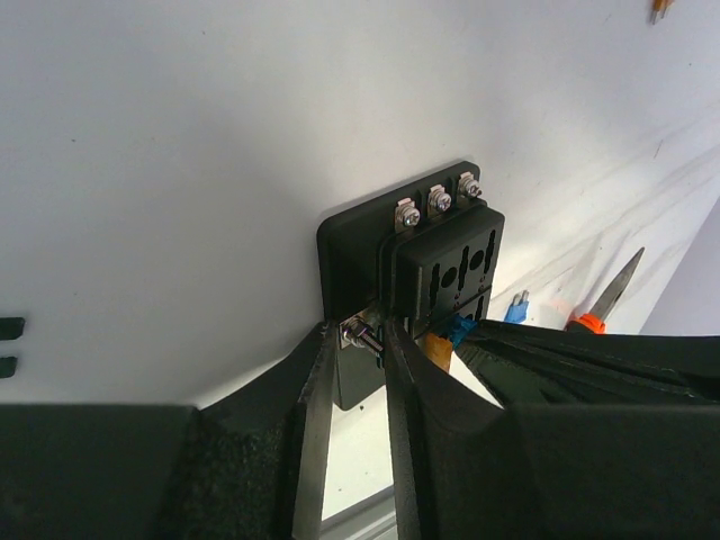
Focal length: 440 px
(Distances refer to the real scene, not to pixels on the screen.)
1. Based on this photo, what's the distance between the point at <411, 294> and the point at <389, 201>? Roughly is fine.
0.03 m.
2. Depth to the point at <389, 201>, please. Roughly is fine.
0.14 m.
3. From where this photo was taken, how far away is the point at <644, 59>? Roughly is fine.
0.22 m.
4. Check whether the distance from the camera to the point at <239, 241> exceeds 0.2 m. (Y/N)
N.
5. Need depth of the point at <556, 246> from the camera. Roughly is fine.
0.25 m.
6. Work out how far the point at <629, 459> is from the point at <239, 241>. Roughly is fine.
0.10 m.
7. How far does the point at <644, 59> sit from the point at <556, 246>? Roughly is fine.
0.10 m.
